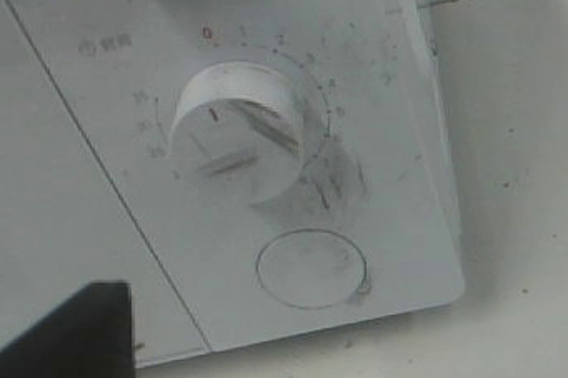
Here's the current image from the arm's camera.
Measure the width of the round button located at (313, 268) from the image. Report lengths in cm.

3.5

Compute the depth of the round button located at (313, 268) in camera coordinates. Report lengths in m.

0.272

